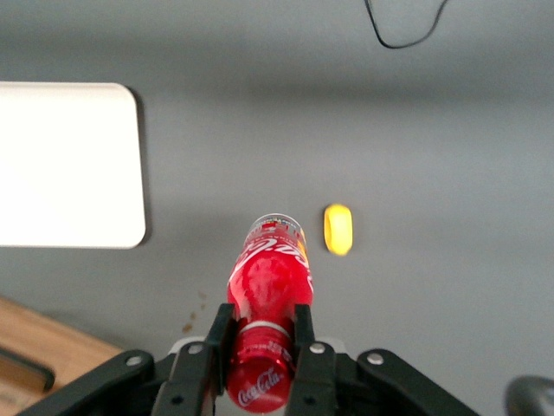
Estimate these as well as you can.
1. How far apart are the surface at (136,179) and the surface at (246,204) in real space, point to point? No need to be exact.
19 centimeters
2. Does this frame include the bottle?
yes
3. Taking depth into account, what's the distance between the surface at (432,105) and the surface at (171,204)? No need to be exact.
45 centimeters
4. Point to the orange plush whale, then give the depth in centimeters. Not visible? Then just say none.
none
